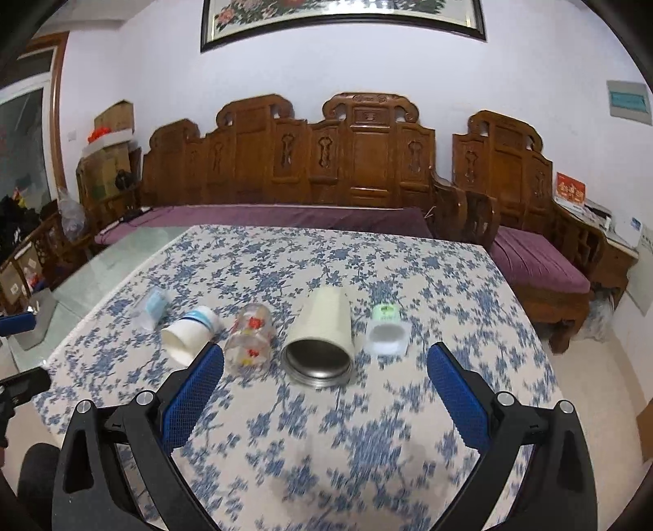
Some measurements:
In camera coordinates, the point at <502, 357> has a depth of 325 mm.
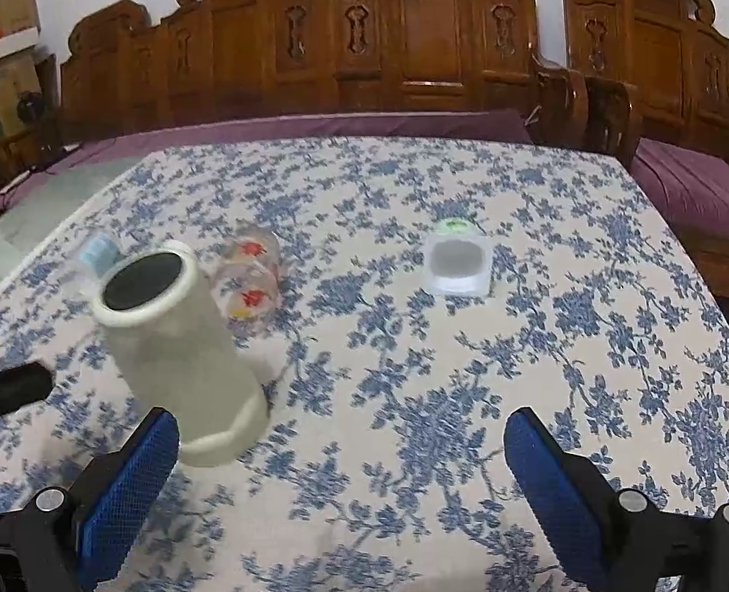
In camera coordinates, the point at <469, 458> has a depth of 259 mm.
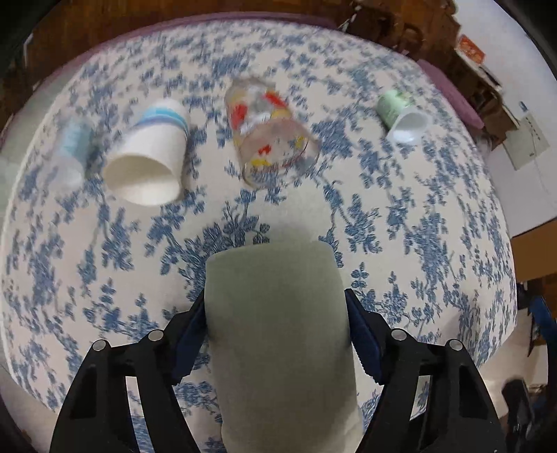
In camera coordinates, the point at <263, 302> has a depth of 88 mm.
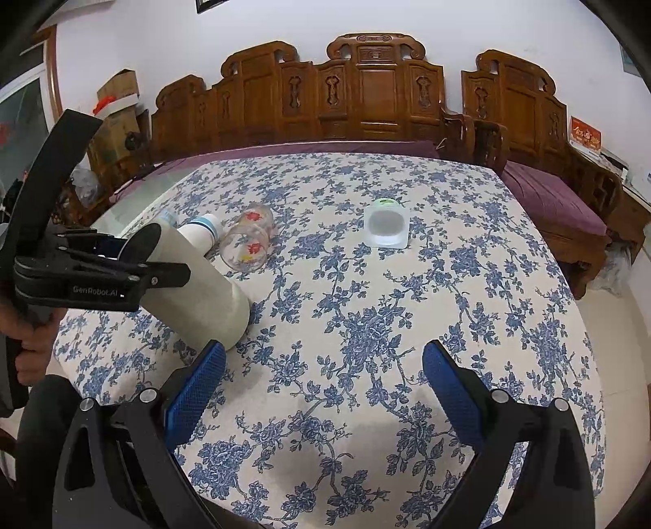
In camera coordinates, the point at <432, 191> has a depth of 473 mm.
